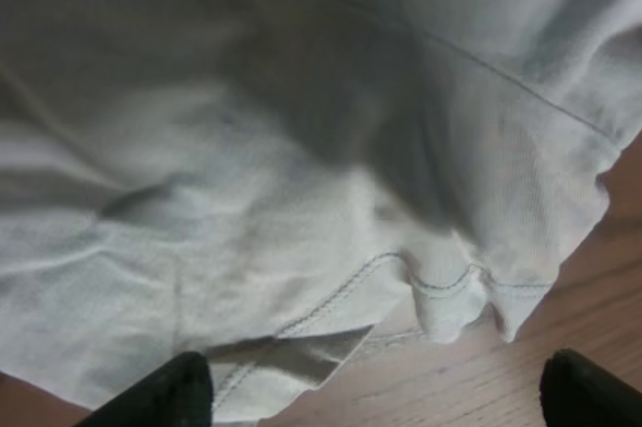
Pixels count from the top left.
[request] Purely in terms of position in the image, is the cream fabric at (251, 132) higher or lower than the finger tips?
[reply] higher
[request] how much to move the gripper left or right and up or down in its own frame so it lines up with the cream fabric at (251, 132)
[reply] 2.9 cm left; 3.6 cm up
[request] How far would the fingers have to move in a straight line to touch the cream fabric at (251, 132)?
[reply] 6.2 cm
